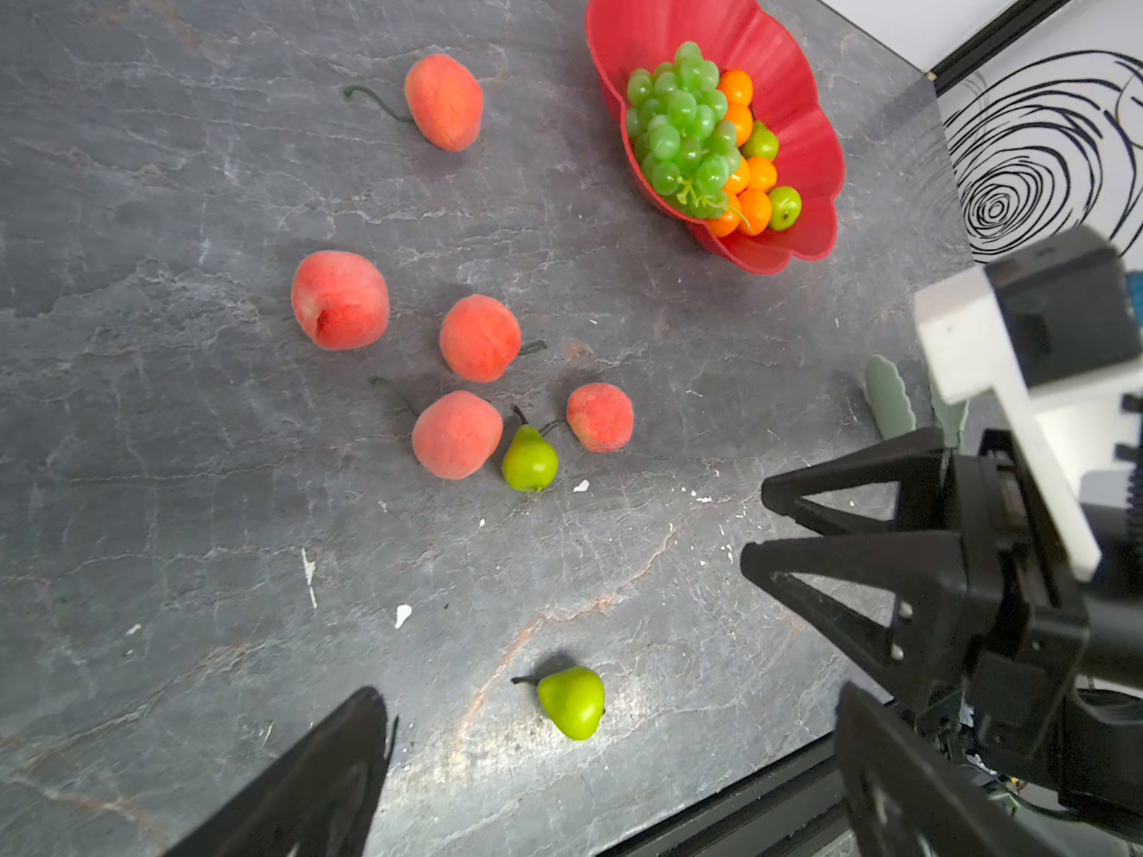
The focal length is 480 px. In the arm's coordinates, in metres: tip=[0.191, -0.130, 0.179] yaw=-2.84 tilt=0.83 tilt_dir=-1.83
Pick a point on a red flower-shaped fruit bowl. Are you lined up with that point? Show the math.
Red flower-shaped fruit bowl: at (639, 27)
Going straight down, the gripper lands at: (429, 610)
Gap right in the picture ≈ 0.122 m
Gap up in the picture ≈ 0.393 m
Picture right, in the arm's axes = (cos(yaw), sin(yaw)) = (cos(-2.84), sin(-2.84)) = (-0.955, -0.297)
Picture up, in the arm's axes = (-sin(yaw), cos(yaw)) = (0.297, -0.955)
Move = gap right · picture right + gap up · picture up = 0.122 · (-0.955, -0.297) + 0.393 · (0.297, -0.955) = (0.000, -0.412) m
Goal = tip + move = (0.191, -0.130) + (0.000, -0.412) = (0.191, -0.542) m
Distance to move = √(0.000² + (-0.412)²) = 0.412 m
Lined up (within 0.02 m)? 0.412 ≥ 0.02, so no
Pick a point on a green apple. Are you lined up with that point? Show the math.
Green apple: at (786, 204)
Going straight down, the gripper lands at: (429, 610)
Gap right in the picture ≈ 0.250 m
Gap up in the picture ≈ 0.283 m
Picture right, in the arm's axes = (cos(yaw), sin(yaw)) = (cos(-2.84), sin(-2.84)) = (-0.955, -0.297)
Picture up, in the arm's axes = (-sin(yaw), cos(yaw)) = (0.297, -0.955)
Move = gap right · picture right + gap up · picture up = 0.250 · (-0.955, -0.297) + 0.283 · (0.297, -0.955) = (-0.155, -0.345) m
Goal = tip + move = (0.191, -0.130) + (-0.155, -0.345) = (0.036, -0.475) m
Distance to move = √((-0.155)² + (-0.345)²) = 0.378 m
Lined up (within 0.02 m)? 0.378 ≥ 0.02, so no
